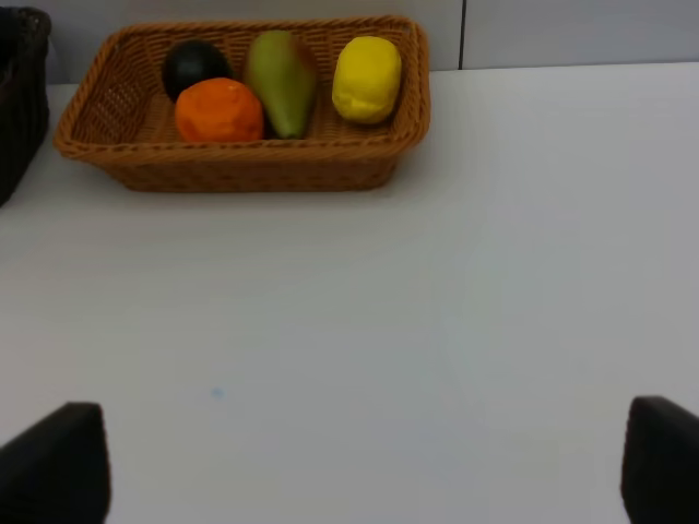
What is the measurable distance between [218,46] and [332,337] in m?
0.331

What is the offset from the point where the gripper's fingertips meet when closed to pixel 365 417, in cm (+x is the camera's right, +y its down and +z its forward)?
(0.7, 6.4, 29.4)

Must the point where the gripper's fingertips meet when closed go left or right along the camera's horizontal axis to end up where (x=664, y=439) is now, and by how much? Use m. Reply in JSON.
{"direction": "right", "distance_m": 0.046}

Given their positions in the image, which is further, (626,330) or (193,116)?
(193,116)

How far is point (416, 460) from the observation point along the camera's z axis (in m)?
0.393

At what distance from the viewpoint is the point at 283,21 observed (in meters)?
0.616

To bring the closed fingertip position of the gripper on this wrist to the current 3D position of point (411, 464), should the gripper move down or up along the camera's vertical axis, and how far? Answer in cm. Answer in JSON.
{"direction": "down", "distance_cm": 8.7}

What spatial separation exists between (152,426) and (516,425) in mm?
227

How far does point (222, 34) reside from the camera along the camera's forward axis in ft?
2.045

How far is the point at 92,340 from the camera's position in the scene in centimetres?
46.9

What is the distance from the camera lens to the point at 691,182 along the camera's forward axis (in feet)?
1.755

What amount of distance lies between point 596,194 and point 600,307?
117mm

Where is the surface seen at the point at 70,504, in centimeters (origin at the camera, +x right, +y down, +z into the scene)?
(-4.4, 3.8, 10.5)

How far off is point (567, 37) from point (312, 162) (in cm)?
30.5

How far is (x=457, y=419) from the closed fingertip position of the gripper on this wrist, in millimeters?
302

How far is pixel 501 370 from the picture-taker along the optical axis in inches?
16.93

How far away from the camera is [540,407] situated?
41.0 centimetres

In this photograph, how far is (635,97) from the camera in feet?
2.020

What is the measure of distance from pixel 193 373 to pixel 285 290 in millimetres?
90

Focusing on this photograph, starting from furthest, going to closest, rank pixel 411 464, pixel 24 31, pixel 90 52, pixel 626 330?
pixel 90 52 → pixel 24 31 → pixel 626 330 → pixel 411 464

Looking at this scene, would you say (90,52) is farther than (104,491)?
Yes

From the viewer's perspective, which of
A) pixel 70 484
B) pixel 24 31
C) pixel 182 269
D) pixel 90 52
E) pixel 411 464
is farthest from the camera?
pixel 90 52

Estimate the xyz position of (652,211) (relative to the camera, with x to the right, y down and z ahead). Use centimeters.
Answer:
(23.8, -4.3, 51.7)

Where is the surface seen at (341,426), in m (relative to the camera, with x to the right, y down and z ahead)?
(-0.004, 0.100, 0.411)

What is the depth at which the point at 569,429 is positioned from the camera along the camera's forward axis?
400 millimetres

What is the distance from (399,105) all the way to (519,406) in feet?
0.945

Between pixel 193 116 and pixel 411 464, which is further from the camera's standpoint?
pixel 193 116
